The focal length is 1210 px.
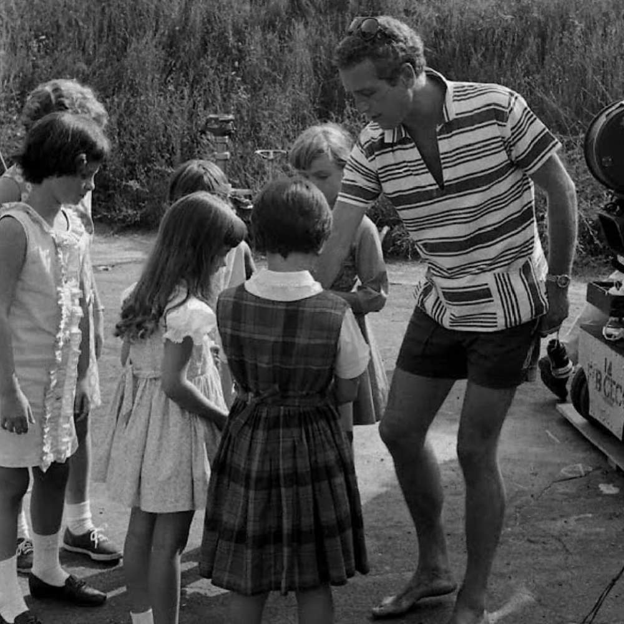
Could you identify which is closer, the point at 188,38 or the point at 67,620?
the point at 67,620

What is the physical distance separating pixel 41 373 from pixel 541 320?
1.51 m

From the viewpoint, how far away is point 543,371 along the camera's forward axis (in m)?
5.97

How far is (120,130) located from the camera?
1144 centimetres

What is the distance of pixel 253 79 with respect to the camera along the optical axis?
12.2m

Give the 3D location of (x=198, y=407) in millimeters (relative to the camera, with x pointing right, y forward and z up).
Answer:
(-330, 3518, -277)

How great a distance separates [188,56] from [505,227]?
370 inches

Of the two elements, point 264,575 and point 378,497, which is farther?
point 378,497

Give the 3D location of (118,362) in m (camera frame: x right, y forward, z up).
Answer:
(-1.06, 6.70, -0.28)

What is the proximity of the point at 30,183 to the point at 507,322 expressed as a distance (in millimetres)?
1510

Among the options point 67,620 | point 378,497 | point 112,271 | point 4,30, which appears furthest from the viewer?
point 4,30

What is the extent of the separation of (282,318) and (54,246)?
90 centimetres

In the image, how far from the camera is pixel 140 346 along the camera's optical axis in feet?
11.9

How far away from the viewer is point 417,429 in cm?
378

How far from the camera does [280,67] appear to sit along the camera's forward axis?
12344 mm

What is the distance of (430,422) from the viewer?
3.83m

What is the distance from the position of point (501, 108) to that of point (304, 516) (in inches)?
50.5

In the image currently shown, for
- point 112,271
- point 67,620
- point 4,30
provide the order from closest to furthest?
point 67,620 → point 112,271 → point 4,30

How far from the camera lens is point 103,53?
40.8ft

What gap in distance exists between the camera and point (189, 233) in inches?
139

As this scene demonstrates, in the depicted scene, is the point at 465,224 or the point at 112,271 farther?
the point at 112,271

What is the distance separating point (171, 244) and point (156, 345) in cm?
31

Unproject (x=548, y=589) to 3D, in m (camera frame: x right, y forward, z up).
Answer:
(0.79, 4.07, -0.93)
